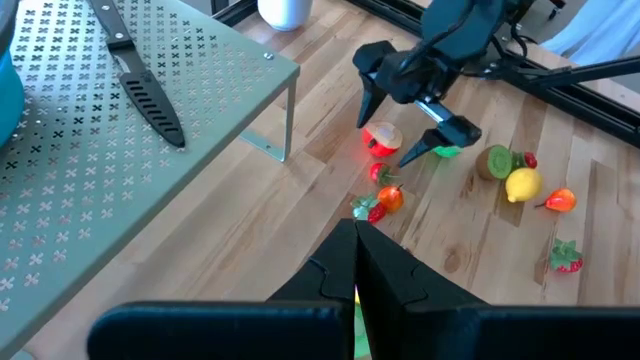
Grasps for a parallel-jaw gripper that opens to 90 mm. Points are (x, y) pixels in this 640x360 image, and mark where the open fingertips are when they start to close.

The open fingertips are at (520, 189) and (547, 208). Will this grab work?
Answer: No

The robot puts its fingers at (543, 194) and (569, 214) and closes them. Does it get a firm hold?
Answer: Yes

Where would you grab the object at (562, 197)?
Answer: [[543, 190], [569, 219]]

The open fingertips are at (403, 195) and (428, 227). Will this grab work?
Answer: No

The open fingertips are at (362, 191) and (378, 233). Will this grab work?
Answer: Yes

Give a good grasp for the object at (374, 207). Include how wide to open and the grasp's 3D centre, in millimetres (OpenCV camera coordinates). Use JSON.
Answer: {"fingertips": [[367, 191], [387, 227]], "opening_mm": 53, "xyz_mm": [69, 32, 401]}

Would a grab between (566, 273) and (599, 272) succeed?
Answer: No

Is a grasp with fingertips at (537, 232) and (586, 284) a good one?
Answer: Yes

